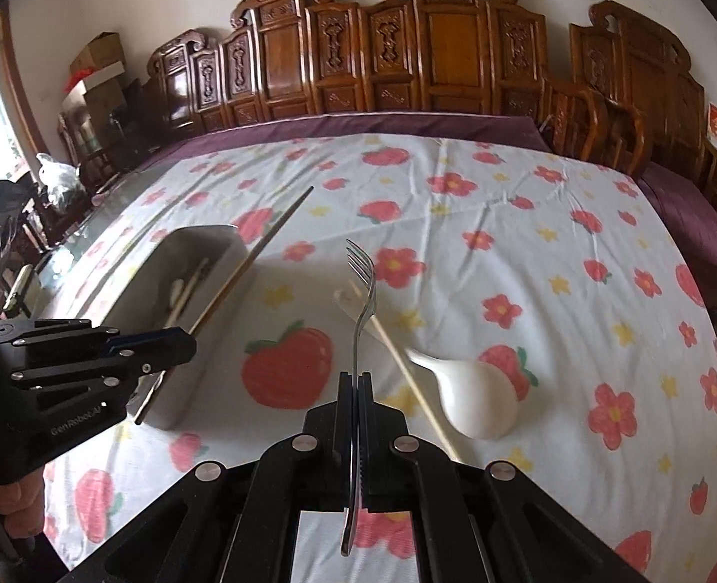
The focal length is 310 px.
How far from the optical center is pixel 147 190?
611 mm

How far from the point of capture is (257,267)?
32.6 cm

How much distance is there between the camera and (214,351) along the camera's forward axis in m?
0.257

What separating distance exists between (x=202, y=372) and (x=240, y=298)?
0.085 m

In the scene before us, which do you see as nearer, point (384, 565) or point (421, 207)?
point (384, 565)

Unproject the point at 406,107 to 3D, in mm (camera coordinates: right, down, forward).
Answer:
(184, -707, 1022)

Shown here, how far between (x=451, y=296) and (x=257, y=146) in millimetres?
575

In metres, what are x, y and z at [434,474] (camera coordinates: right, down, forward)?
(0.019, 0.044, 0.064)

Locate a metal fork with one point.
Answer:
(368, 297)

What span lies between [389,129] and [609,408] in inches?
36.15

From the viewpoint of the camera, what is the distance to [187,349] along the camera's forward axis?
0.158 m

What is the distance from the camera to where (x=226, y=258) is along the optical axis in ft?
0.868

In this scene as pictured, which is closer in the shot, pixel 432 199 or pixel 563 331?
pixel 563 331

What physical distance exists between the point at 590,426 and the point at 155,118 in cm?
218.4

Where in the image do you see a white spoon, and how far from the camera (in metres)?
(471, 395), 0.180 metres

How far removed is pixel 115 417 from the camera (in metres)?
0.089

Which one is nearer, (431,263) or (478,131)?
(431,263)

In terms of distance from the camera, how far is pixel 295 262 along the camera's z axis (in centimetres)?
32.3

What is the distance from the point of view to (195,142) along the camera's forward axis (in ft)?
4.063
